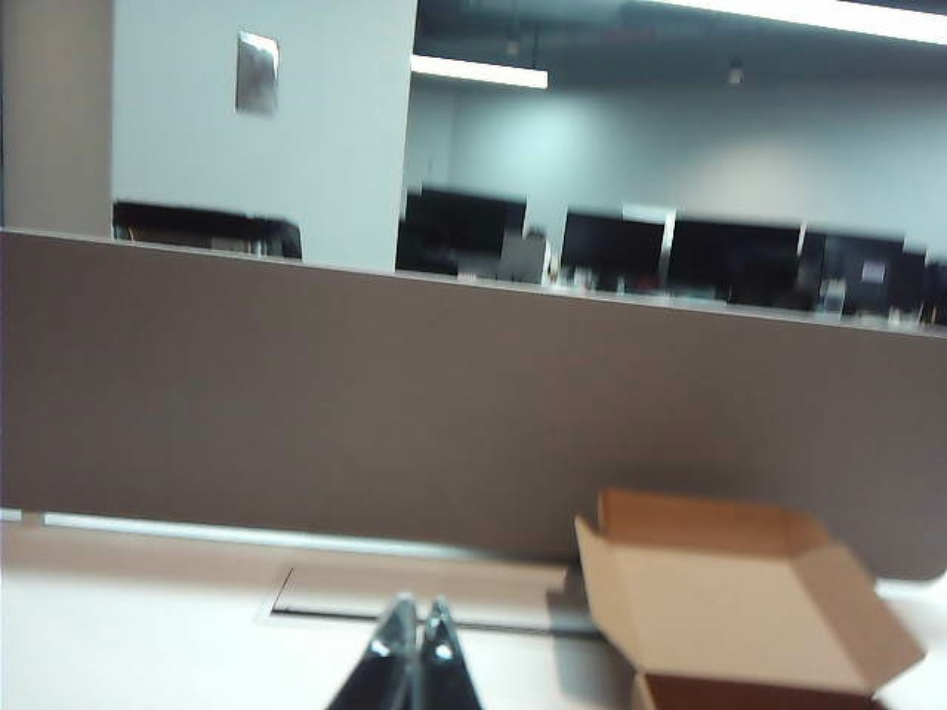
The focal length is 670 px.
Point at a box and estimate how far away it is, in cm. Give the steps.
Location: (740, 599)
Opposite edges: (588, 599), (881, 599)
Apparent span = 881 - 588 = 293 px
Physical span ≈ 28.1 cm
Depth = focal length * physical span / apparent span = 670 * 28.1 / 293 = 64.3 cm
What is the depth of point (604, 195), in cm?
538.8
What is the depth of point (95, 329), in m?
0.739
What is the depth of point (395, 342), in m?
0.748
